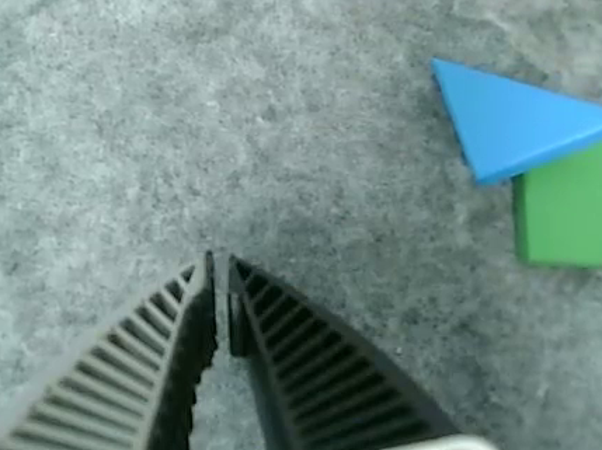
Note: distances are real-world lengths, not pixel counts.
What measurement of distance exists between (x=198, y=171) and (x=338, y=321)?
0.056m

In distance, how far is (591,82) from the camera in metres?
0.154

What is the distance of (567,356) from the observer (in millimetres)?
144

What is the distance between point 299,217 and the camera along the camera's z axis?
0.145m

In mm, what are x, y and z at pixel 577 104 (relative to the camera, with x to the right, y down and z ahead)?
(57, -25, 134)

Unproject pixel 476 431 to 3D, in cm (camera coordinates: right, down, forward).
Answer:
(3.7, 4.3, 14.0)

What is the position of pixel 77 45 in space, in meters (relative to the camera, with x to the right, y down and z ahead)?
(-0.054, -0.043, 0.149)

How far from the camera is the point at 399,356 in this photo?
0.142 metres

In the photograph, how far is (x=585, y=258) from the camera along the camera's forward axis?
0.140m

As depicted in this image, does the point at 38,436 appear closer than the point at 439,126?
Yes

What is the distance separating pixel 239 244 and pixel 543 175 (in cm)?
6.9

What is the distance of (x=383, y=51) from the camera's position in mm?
152

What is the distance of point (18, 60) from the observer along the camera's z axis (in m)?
0.148

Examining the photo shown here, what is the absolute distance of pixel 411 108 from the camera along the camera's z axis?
0.492 feet

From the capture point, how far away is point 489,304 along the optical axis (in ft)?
0.473

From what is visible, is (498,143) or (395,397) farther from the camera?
(498,143)

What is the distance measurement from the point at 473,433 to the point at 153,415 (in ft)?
0.261

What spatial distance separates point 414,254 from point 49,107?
91 mm

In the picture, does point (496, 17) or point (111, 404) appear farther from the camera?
point (496, 17)

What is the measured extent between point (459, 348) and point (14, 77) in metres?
0.119

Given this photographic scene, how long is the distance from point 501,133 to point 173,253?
0.250 feet
